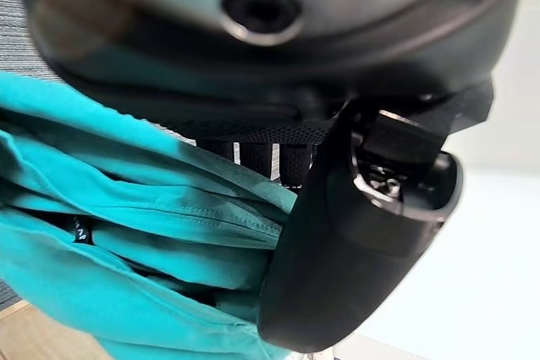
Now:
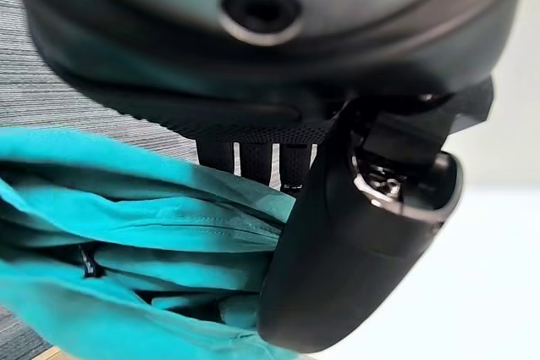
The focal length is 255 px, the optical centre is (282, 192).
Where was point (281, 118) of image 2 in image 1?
on the gripper
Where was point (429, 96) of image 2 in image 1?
on the gripper
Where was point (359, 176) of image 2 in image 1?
on the gripper
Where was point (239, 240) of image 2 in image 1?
moved
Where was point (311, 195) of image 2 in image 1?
on the gripper
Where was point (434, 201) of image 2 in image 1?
on the gripper
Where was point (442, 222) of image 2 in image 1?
on the gripper
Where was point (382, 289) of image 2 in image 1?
on the gripper
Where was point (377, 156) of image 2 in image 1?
on the gripper
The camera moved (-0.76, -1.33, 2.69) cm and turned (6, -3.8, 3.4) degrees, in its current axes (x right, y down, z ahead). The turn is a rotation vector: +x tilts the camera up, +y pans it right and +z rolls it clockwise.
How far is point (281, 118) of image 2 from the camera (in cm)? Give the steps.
In image 1: it moves with the camera, so can't triangulate
Estimated depth ≈ 6.9 cm
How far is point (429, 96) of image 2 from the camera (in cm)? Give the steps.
In image 1: it moves with the camera, so can't triangulate
Estimated depth ≈ 5.9 cm
